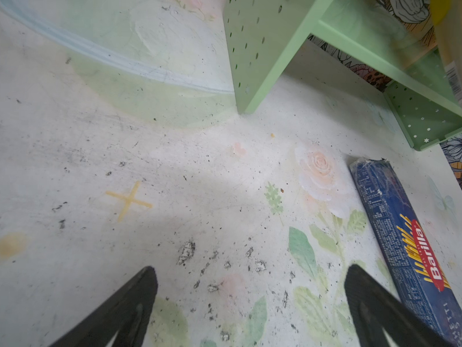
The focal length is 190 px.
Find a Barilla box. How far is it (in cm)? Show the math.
Pixel: (424, 288)
Endpoints: (388, 267), (430, 246)
Size in the image = sqrt((430 - 388)**2 + (267 - 246)**2) = 47 px
Real size ~ 6.3 cm
Distance from the camera = focal length * real size / size in the image = 190 * 6.3 / 47 = 25.5 cm
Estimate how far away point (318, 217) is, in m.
0.244
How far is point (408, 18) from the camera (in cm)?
43.3
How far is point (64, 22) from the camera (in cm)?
18.5
